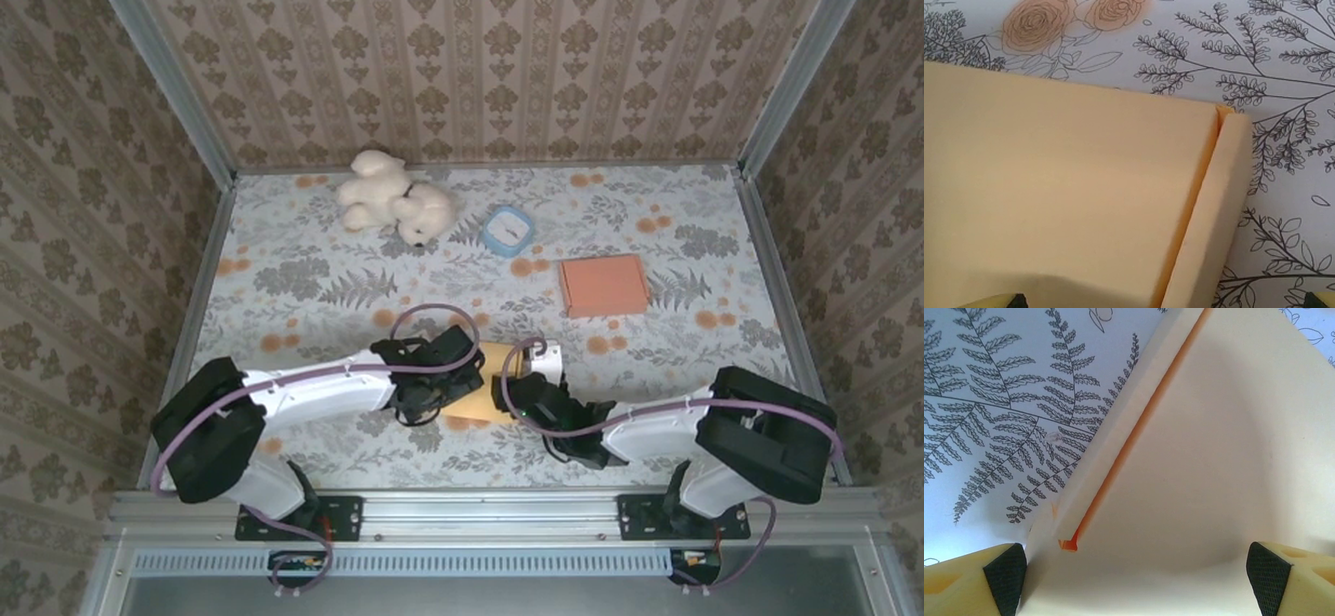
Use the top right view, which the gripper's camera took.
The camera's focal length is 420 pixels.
> Please compare point (1042,20) and the pale orange paper box at (1008,197) and say which is nearer to the camera.
the pale orange paper box at (1008,197)
> Of point (1201,50) and point (1324,95), which is a longer way from the camera?
point (1201,50)
> Estimate the depth separation of point (1297,31) relative to point (1214,119). Give it in centimeters. No need to be exact.
5 cm
> Depth to point (1216,48), please. Give it in centimeters. No need to be exact.
17 cm
